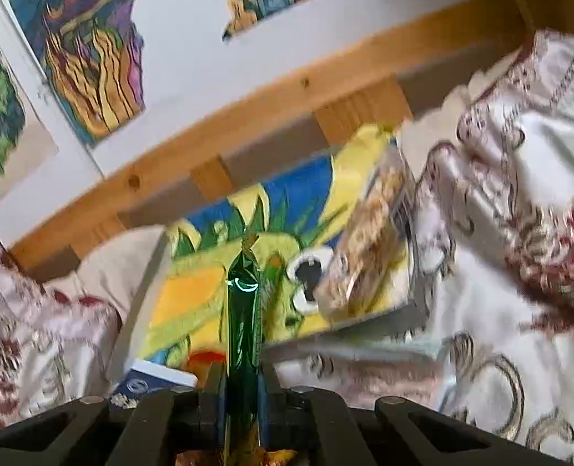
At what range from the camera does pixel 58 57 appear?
0.563 metres

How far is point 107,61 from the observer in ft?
1.857

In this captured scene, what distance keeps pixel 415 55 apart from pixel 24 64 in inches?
24.25

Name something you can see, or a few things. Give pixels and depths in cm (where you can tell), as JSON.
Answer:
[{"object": "green-wrapped snack", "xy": [244, 323]}, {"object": "wooden bed rail", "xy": [293, 100], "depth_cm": 51.2}]

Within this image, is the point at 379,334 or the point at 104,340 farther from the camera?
the point at 104,340

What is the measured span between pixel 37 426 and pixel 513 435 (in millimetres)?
203

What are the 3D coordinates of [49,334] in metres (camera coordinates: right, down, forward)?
(-0.333, 0.138, 0.502)

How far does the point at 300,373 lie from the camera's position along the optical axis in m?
0.322

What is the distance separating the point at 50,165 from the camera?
0.645 meters

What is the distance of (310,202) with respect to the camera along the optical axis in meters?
0.490

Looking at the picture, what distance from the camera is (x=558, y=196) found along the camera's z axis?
0.243m

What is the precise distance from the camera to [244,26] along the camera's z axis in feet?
1.769

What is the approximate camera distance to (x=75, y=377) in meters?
0.432

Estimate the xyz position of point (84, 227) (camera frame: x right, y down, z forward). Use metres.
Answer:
(-0.328, -0.014, 0.620)

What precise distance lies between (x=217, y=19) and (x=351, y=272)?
0.436 m

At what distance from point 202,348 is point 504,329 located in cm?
29.8

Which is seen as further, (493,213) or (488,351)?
(493,213)
